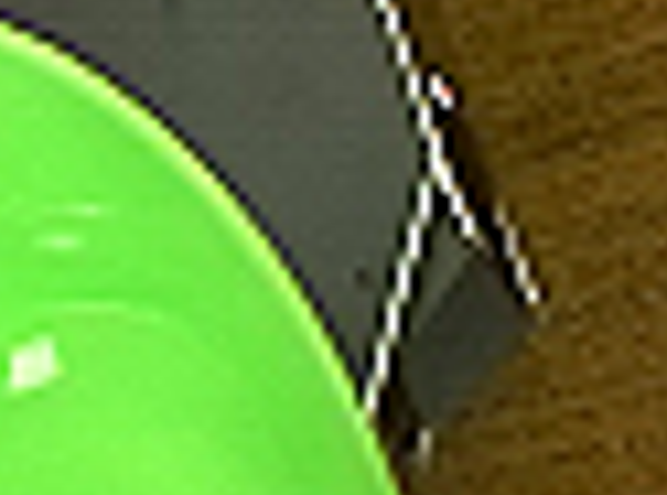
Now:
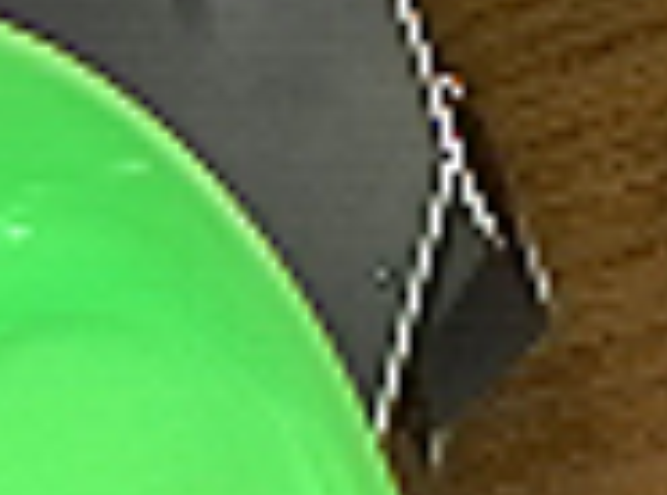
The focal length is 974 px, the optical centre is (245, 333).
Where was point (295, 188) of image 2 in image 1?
hidden
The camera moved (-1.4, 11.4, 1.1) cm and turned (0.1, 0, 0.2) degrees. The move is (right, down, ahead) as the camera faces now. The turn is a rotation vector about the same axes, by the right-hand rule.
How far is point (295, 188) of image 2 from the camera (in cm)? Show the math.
Same point in image 1: hidden, so can't triangulate
Estimated depth ≈ 46.6 cm
